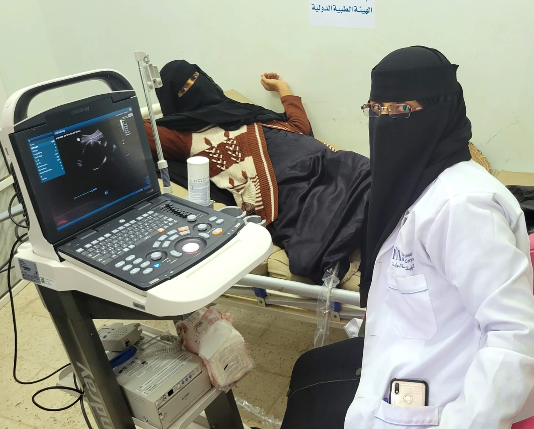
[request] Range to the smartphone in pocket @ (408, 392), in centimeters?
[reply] approx. 152.5 cm
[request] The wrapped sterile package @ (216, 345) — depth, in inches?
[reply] approx. 68.5 in
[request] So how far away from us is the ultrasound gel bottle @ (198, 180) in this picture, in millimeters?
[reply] approx. 1791 mm
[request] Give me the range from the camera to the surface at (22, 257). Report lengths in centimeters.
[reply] approx. 154.3 cm
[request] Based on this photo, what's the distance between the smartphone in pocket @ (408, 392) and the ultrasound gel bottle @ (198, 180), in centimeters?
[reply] approx. 69.7 cm
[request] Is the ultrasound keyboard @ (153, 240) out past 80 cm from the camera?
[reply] yep
